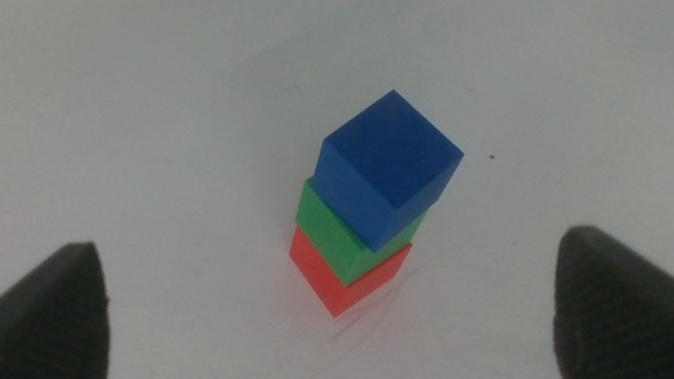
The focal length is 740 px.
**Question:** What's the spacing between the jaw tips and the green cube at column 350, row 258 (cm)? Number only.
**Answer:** 28.5

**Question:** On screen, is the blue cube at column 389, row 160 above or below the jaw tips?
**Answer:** Above

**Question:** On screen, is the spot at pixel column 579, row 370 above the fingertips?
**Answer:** No

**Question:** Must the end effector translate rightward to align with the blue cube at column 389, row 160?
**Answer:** Yes

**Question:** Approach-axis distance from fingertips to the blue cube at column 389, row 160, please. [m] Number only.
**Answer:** 0.224

